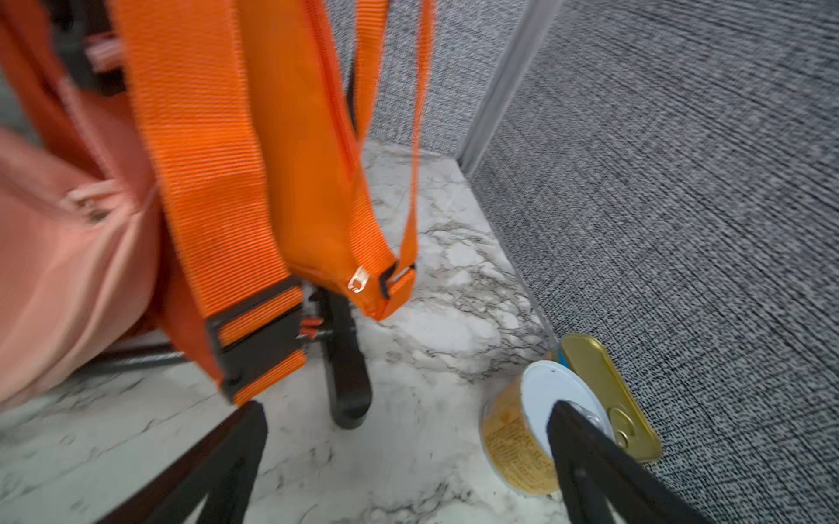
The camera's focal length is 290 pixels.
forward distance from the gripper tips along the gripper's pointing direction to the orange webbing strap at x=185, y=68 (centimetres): 4.6
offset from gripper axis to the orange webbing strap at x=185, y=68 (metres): left: 0.073 and up: 0.096
